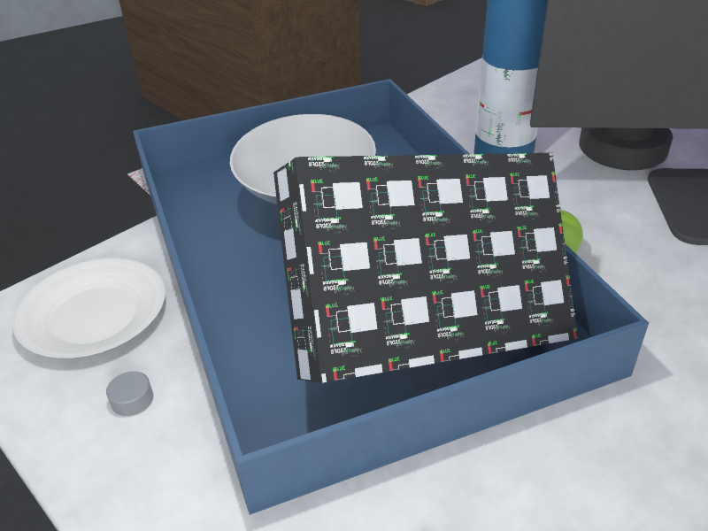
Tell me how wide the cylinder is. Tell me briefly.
roughly 4.1 cm
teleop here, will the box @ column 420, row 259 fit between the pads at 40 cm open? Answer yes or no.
yes
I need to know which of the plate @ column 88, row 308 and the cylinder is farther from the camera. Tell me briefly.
Probably the plate.
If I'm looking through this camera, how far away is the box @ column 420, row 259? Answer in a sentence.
It's roughly 62.5 cm from the lens.
